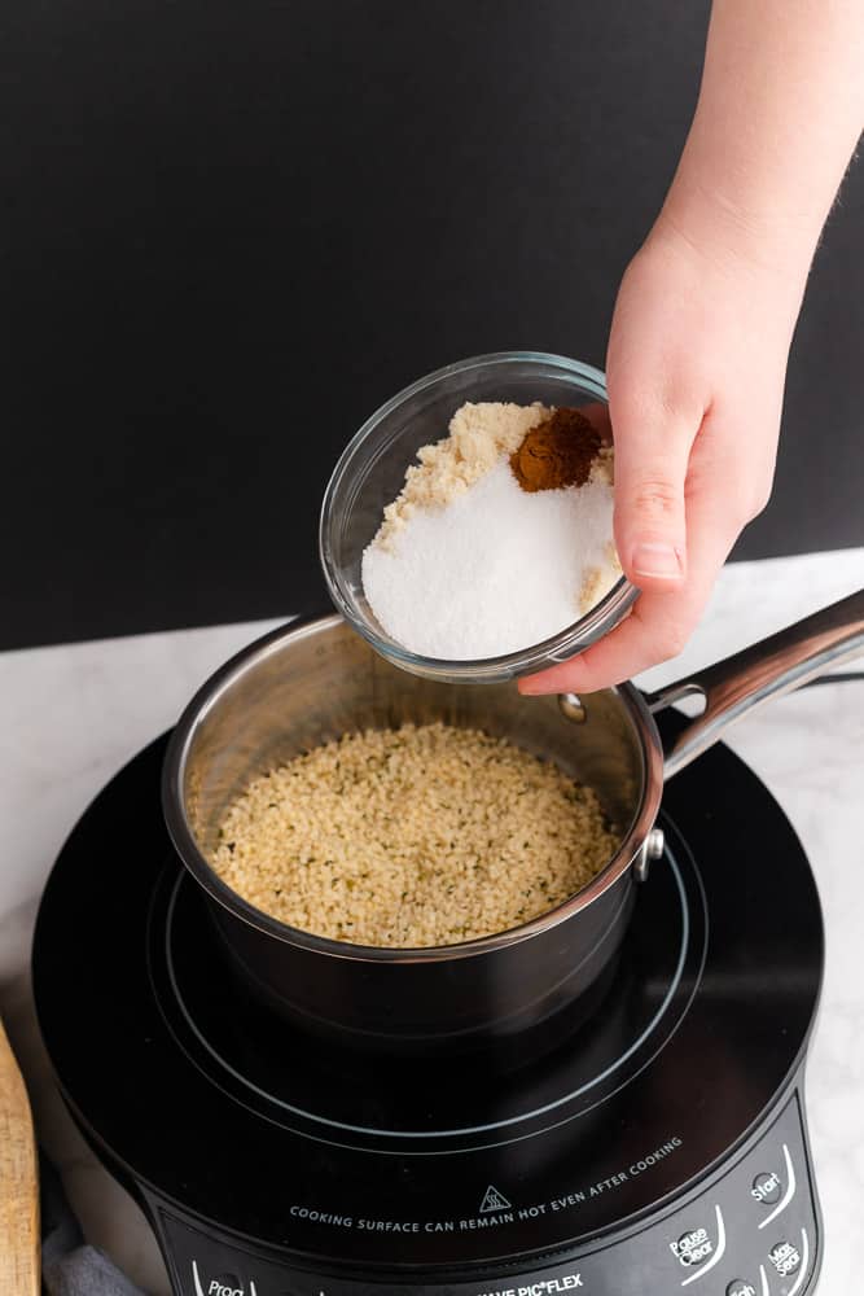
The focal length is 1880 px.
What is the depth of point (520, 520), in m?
0.603
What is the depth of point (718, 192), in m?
0.601
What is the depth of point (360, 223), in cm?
77.3
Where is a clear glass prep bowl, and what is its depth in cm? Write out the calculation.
Location: (386, 478)
Opposite edges: (422, 673), (469, 359)
Size in the image = √((469 − 422)² + (673 − 359)²) = 317 px
Real size ≈ 11.0 cm
Depth = focal length × real size ÷ size in the image = 1880 × 11.0 ÷ 317 = 65.2 cm
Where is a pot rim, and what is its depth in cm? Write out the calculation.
Location: (380, 951)
Opposite edges: (162, 784), (636, 854)
Size in the image = √((636 − 162)² + (854 − 784)²) = 479 px
Real size ≈ 16.3 cm
Depth = focal length × real size ÷ size in the image = 1880 × 16.3 ÷ 479 = 64.0 cm
